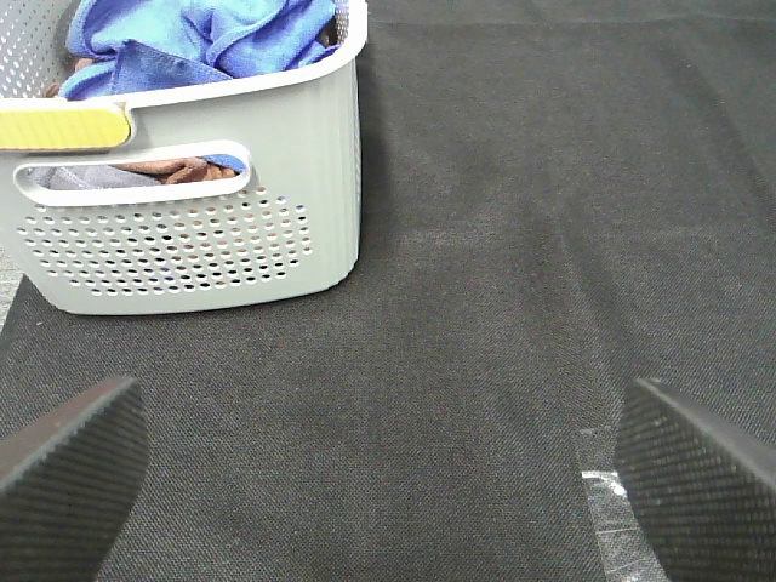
An instruction says 'move ___ from the black woven covering at pixel (511, 241) to reach the yellow strip at pixel (61, 126)' in the camera's view. Which word would make it wrong, right or left? Answer: Right
Sorting the yellow strip at pixel (61, 126) and the black woven covering at pixel (511, 241) by pixel x in descending order, which comes first, the black woven covering at pixel (511, 241) or the yellow strip at pixel (61, 126)? Answer: The black woven covering
Would it be a mistake to say the yellow strip at pixel (61, 126) is farther from the camera than the black woven covering at pixel (511, 241)? Answer: Yes
